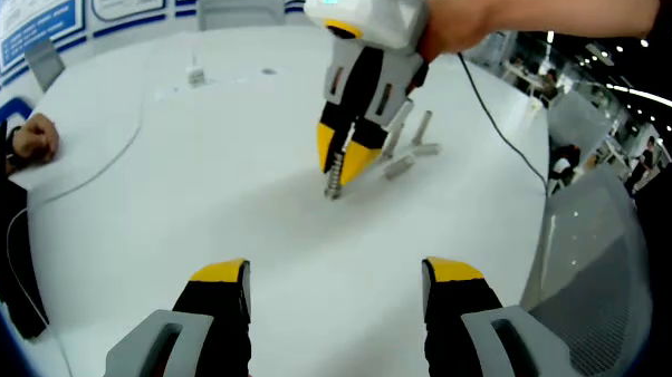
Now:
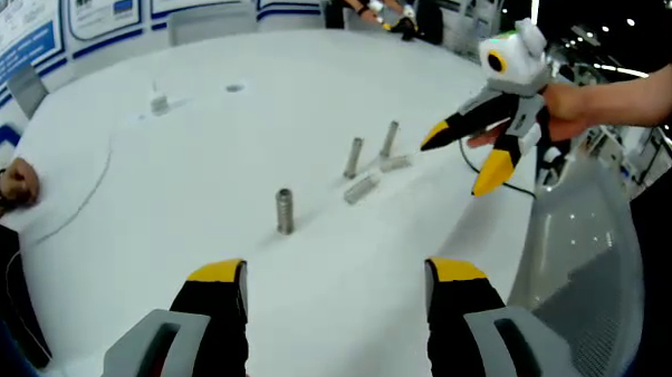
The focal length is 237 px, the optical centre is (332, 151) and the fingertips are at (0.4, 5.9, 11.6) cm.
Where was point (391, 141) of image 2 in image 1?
[423, 129]
